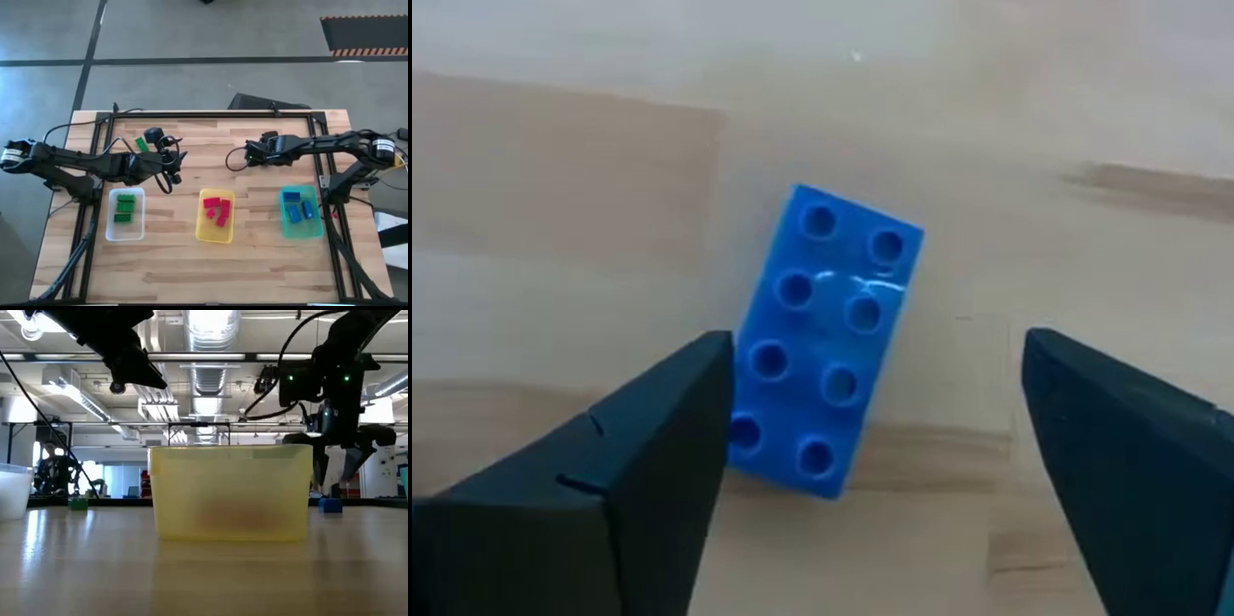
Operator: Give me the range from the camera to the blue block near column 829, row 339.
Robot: 147 mm.
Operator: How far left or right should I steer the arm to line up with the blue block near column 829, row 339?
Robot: 12 mm left.
